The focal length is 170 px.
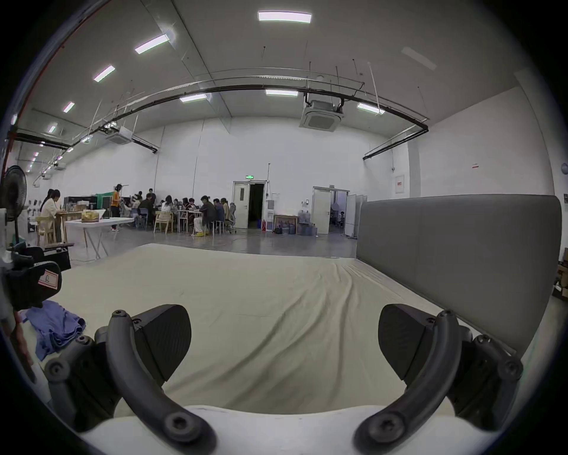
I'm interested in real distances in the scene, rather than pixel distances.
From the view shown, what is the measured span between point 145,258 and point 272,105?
739.2cm

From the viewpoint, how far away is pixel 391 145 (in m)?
5.042

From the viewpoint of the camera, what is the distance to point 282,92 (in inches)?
191.07

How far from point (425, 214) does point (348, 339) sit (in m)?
0.704

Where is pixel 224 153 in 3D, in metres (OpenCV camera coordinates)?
(-2.700, -3.411, 6.946)

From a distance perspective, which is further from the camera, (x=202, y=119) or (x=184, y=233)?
(x=202, y=119)

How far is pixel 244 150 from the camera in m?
7.005

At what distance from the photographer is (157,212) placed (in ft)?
14.457

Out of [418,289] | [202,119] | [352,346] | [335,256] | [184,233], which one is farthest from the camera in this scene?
[202,119]

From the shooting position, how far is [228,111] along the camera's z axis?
6.147 meters

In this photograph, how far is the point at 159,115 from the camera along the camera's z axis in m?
5.427

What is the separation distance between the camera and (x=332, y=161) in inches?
286.57

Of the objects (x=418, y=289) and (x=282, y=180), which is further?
(x=282, y=180)

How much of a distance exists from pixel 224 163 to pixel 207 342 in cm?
777.9

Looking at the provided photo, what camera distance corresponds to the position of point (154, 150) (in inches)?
249.49

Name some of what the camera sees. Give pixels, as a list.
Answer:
- grey padded headboard [461, 262]

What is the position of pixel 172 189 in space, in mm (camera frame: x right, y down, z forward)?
(-5389, -1839, 6866)

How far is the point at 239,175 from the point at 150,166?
16.754 ft
